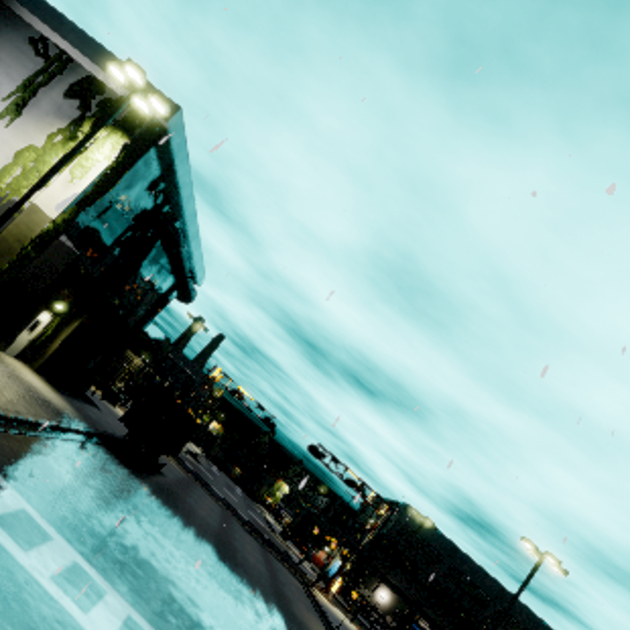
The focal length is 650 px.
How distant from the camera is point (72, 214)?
69.5 ft

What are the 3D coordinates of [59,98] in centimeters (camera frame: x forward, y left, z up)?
(2198, 930, 784)

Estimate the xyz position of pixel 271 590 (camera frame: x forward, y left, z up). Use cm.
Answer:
(3247, 243, -1320)

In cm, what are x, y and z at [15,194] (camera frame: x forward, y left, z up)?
(2098, 1042, 419)

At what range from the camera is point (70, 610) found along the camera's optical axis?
389 inches

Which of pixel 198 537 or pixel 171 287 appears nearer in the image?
pixel 198 537

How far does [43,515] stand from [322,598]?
41881 millimetres

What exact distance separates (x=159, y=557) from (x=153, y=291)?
22.6m

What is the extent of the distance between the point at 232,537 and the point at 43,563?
30409 millimetres

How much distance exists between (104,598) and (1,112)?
17468mm

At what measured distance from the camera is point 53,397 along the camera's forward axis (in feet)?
88.1

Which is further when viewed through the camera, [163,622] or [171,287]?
[171,287]

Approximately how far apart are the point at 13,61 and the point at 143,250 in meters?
11.0

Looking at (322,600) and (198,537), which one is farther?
(322,600)

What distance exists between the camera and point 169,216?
103 feet

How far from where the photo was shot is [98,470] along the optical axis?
2226 cm

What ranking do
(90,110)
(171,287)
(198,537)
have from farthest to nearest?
1. (171,287)
2. (198,537)
3. (90,110)

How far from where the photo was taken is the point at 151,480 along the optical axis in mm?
31717

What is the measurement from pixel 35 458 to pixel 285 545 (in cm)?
6965

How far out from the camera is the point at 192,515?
3292 cm

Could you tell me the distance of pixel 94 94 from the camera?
22.1 m

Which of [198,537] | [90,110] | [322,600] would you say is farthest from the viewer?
[322,600]

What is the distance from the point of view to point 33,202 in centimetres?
2054
